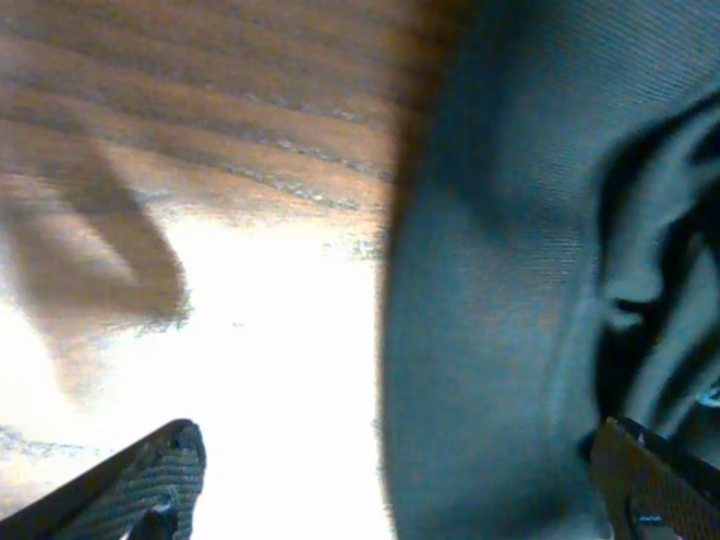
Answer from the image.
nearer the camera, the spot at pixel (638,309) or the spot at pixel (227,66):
spot at pixel (227,66)
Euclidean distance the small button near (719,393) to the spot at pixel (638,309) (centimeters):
5.9
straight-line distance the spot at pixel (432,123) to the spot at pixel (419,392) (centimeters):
7.5
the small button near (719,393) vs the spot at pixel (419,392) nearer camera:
spot at pixel (419,392)
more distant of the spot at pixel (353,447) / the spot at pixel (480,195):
spot at pixel (353,447)
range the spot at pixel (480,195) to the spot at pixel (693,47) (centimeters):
6.3
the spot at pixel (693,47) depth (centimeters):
11.2
